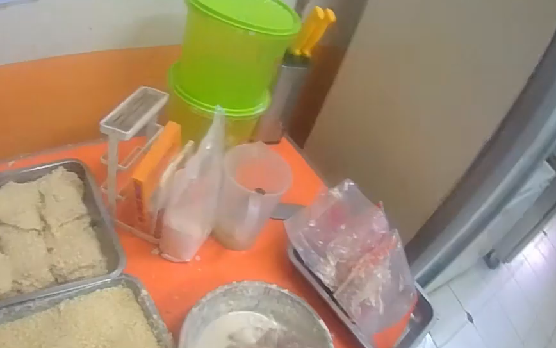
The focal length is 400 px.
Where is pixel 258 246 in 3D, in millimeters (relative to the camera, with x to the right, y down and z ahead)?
(-34, 134, 724)

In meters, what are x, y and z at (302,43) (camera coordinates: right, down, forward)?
(0.065, -0.286, 0.837)

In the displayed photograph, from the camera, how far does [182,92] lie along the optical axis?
0.699 metres

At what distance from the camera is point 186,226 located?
627mm

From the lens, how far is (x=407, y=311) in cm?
69.9

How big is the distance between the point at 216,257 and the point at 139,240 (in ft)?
0.463

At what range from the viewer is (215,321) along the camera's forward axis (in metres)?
0.571

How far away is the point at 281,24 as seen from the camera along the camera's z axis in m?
0.662

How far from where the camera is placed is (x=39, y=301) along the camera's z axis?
1.545 feet

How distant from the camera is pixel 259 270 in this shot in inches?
27.04

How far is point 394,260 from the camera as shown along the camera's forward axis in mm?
664

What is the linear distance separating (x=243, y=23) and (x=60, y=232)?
0.452m

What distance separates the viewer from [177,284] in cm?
63.0

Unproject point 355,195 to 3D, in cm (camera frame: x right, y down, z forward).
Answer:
(14.0, 3.5, 69.8)
